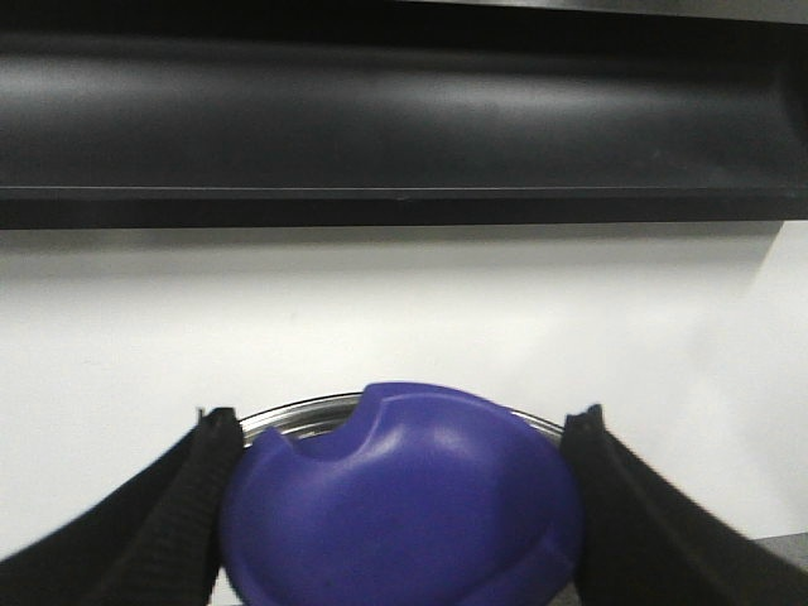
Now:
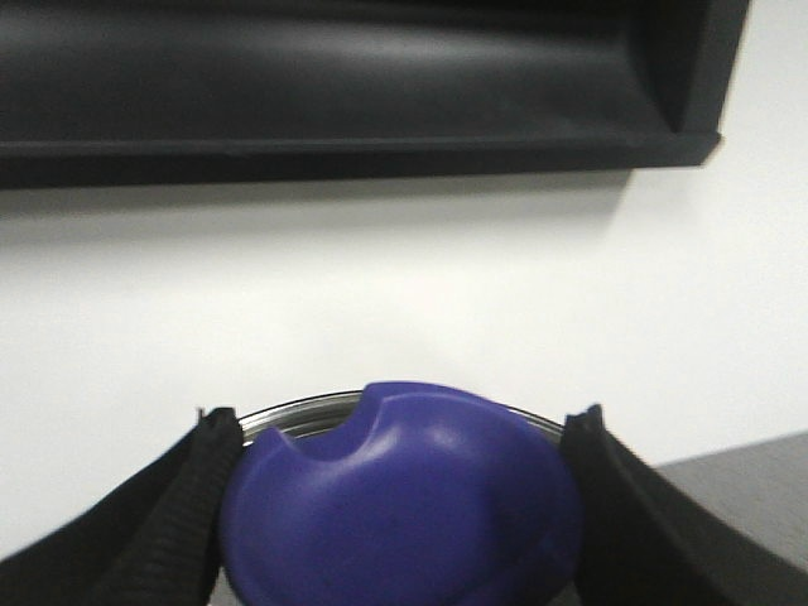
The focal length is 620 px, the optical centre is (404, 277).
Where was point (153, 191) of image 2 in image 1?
[316, 229]
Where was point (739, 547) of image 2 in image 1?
on the gripper
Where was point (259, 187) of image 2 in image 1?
[408, 228]
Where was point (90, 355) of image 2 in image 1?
[251, 376]
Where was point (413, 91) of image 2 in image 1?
[564, 140]
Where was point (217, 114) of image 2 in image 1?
[384, 162]
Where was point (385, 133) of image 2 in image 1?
[536, 180]
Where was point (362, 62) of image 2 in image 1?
[517, 114]
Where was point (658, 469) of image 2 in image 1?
[798, 535]
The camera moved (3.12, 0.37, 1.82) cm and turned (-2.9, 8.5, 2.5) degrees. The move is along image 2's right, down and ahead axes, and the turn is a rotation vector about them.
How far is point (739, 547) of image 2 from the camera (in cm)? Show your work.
In image 1: it moves with the camera, so can't triangulate
Depth by eye ≈ 7.4 cm
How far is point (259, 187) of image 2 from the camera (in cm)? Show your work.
In image 1: (408, 228)
Lens distortion: small
With the camera's turn undone = (408, 228) rotated by (2.9, -8.5, -2.5) degrees = (312, 197)
Shift in x = 312 - 259 = 53 px
Pixels from centre = 312 - 404 = -92 px
Depth = (focal length * move right - pixels from centre * move ahead) / shift = (620 * 3.12 - (-92) * 1.82) / 53 = (1934.4 - (-167.44)) / 53 = 2101.84 / 53 = 39.7 cm
